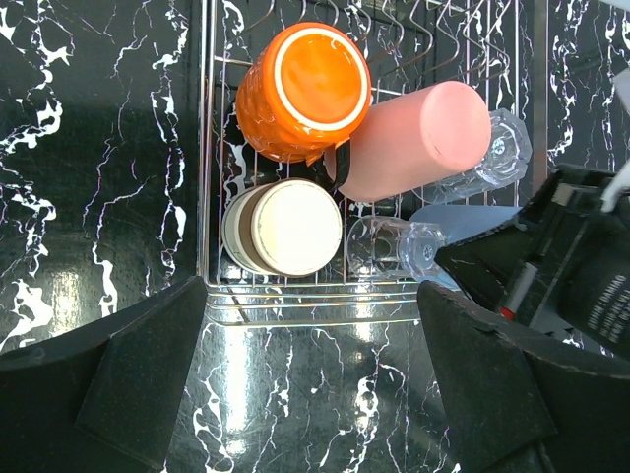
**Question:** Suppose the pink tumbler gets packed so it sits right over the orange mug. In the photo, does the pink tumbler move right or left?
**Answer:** Left.

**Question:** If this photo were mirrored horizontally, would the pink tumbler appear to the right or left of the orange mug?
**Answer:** Left.

